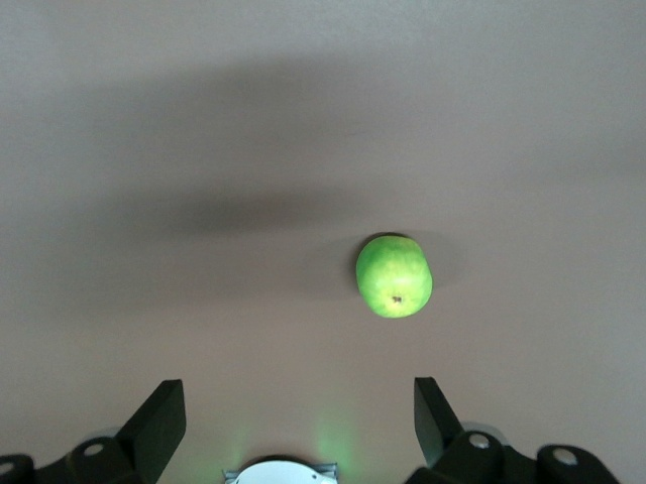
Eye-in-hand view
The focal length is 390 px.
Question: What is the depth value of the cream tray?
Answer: I'd need a view that shows the cream tray, and this one doesn't.

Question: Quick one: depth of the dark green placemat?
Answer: I don't see a dark green placemat.

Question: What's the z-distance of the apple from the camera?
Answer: The camera is 37.6 cm from the apple.

